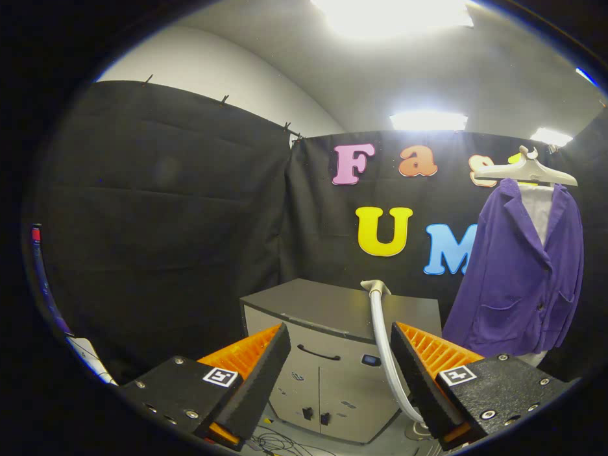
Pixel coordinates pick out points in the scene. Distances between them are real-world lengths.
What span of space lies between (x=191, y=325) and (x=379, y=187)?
4.060 feet

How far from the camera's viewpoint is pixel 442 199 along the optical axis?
92.7cm

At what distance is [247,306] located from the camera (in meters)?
0.53

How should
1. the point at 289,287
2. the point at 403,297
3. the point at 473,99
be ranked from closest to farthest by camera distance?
the point at 403,297 → the point at 289,287 → the point at 473,99

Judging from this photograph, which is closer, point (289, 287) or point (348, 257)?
point (289, 287)

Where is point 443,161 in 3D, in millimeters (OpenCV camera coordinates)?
(748, -437, 938)

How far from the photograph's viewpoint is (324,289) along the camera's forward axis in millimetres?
667

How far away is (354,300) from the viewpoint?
1.880 ft

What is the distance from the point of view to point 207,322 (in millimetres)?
816

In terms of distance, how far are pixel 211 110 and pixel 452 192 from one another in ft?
4.38

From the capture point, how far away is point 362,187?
1148 millimetres

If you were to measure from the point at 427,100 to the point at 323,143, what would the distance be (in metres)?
1.78

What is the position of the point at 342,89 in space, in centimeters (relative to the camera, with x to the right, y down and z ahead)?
(34.6, -179.2, 188.2)

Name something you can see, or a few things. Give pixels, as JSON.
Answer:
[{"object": "hanger", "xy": [527, 169]}]

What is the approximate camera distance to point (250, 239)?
3.519ft

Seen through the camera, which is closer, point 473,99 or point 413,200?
point 413,200

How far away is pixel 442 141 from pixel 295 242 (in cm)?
111.6

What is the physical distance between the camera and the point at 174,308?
702mm
